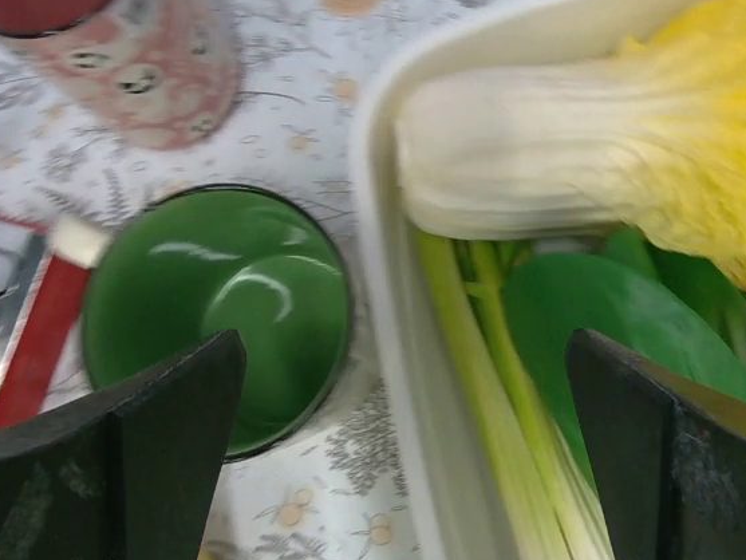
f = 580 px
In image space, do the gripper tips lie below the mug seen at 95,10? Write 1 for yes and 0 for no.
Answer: 1
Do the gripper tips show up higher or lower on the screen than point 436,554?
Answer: higher
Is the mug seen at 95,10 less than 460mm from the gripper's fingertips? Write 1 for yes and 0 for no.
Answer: 1
